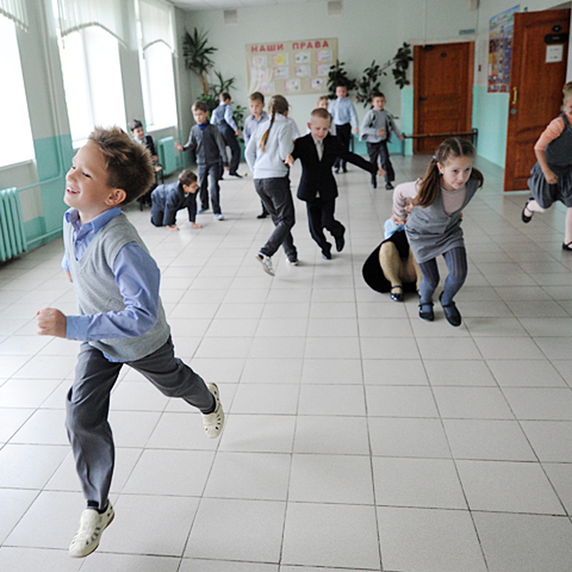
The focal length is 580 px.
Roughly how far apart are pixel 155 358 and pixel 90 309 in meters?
0.31

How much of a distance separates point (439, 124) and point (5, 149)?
9137 mm

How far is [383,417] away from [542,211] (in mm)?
3572

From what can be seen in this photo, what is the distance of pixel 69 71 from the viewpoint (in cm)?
823

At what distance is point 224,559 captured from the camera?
193cm

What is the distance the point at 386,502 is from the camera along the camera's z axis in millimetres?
2162

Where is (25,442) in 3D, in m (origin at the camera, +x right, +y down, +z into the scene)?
(-1.19, 0.72, 2.66)

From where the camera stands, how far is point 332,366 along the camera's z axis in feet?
10.7

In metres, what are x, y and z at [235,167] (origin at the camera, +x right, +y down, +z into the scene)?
(-0.91, -2.15, 10.52)

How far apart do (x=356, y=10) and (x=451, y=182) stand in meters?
9.95

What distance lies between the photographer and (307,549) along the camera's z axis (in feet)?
6.41

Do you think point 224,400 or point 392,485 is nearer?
point 392,485

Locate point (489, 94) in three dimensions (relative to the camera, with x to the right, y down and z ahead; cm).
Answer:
(370, -349, 1052)

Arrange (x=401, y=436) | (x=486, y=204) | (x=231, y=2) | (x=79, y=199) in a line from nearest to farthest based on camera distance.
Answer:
(x=79, y=199), (x=401, y=436), (x=486, y=204), (x=231, y=2)

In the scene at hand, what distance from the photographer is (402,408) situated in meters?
2.80

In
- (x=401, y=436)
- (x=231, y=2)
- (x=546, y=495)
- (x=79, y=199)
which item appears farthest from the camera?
(x=231, y=2)

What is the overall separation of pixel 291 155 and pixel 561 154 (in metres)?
2.18

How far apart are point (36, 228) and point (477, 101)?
887 cm

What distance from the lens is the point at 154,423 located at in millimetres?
2760

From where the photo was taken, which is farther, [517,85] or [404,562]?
[517,85]

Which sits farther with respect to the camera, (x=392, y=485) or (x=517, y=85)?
(x=517, y=85)

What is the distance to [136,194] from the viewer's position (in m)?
1.87

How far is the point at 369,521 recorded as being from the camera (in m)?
2.07
